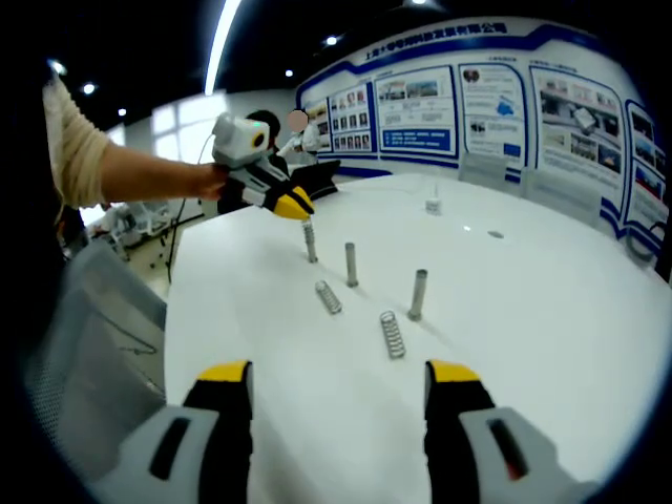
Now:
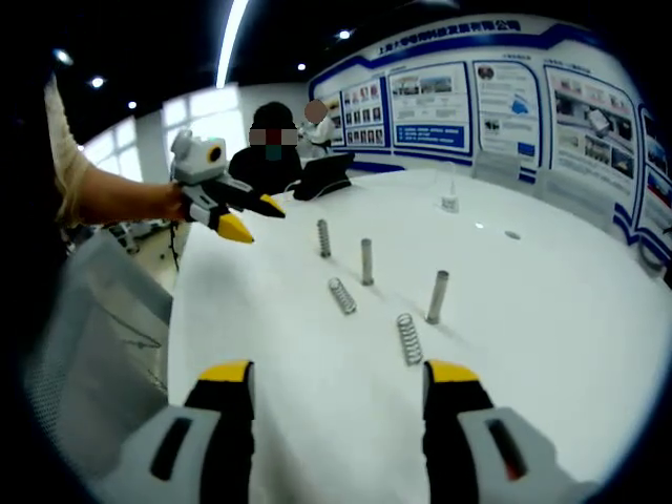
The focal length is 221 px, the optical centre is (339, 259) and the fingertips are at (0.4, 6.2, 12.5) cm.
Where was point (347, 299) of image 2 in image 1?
[334, 300]
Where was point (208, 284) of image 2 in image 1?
[201, 288]
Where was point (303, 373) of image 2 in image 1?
[293, 371]
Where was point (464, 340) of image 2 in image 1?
[447, 336]
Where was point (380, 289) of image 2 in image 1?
[365, 290]
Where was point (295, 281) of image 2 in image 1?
[283, 285]
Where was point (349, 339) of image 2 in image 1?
[335, 339]
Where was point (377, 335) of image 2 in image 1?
[362, 334]
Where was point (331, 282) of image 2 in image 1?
[318, 285]
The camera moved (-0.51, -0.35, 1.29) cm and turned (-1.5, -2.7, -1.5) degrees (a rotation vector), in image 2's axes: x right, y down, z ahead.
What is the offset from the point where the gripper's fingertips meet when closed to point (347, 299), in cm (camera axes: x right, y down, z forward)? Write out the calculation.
In image 1: (334, 300)
Lens distortion: small
Without the rotation = (334, 300) rotated by (1.5, 2.7, 1.5) degrees = (343, 294)
Disparity in y = 294 - 299 = -5 px, too small to triangulate
Estimated depth ~ 23.5 cm
Right of the camera = (x - centre x) * depth / focal length = (347 - 339) * 23.5 / 221 = 0.9 cm
Down from the camera = (y - centre y) * depth / focal length = (299 - 259) * 23.5 / 221 = 4.3 cm
Offset = (right, down, depth) - fingertips = (0.9, 4.3, 23.5) - (0.4, 6.2, 12.5) = (0.5, -1.9, 11.0) cm
Is that point where the fingertips would close? no
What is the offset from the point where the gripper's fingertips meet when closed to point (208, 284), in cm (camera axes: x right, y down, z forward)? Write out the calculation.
In image 1: (201, 288)
Lens distortion: too large to triangulate
Estimated depth ~ 29.7 cm
Right of the camera ~ -20.2 cm
Down from the camera ~ 3.8 cm
Offset = (right, down, depth) - fingertips = (-20.2, 3.8, 29.7) - (0.4, 6.2, 12.5) = (-20.6, -2.4, 17.2) cm
Is that point where the fingertips would close? no
